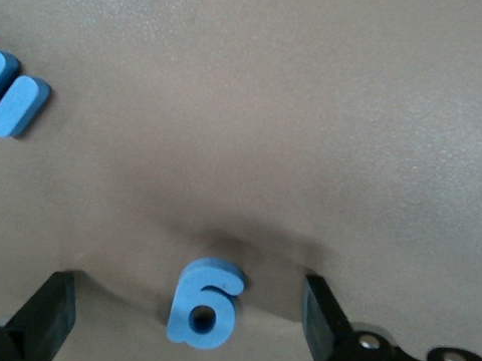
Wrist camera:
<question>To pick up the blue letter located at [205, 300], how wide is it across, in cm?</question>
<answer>2.2 centimetres wide.</answer>
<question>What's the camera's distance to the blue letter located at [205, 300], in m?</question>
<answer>Its depth is about 0.140 metres.</answer>
